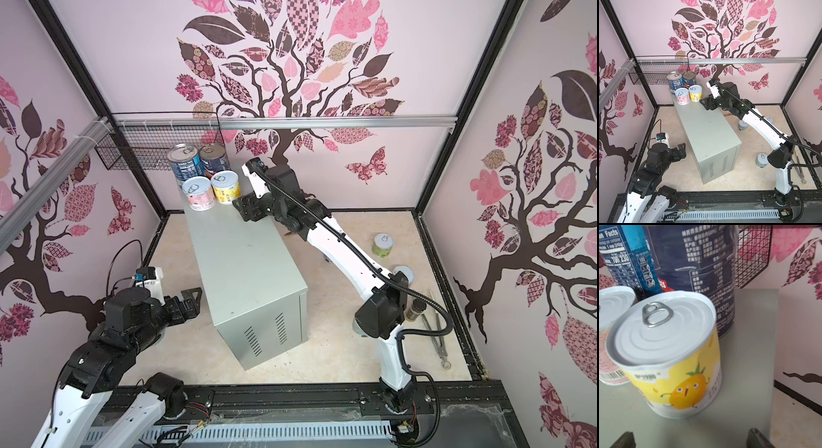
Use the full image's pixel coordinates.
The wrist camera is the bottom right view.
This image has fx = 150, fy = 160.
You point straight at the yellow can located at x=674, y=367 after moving 0.7 centimetres to the left and 4.3 centimetres up.
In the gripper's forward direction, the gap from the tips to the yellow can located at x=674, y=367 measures 0.7 centimetres.
